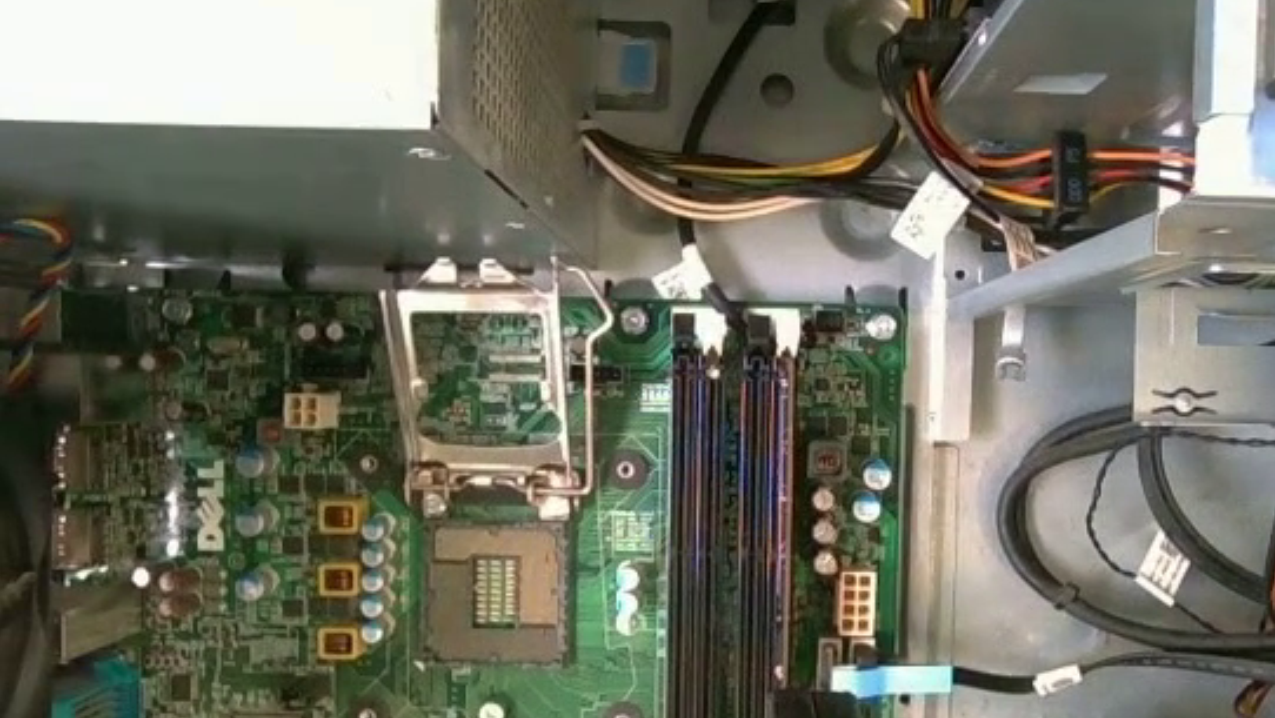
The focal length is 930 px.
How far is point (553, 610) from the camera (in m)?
0.270
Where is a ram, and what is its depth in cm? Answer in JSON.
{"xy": [765, 540], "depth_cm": 26.7}
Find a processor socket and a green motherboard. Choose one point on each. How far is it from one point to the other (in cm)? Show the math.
Processor socket: pixel (495, 587), depth ≈ 27.1 cm
Green motherboard: pixel (278, 561), depth ≈ 27.0 cm
Difference in the image plane ≈ 6.4 cm
Depth difference = 27.1 − 27.0 = 0.1 cm
Total distance = √(difference in the image plane² + depth difference²) = √(6.4² + 0.1²) = 6.4 cm
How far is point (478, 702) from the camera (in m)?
0.274
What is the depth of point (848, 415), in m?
0.273
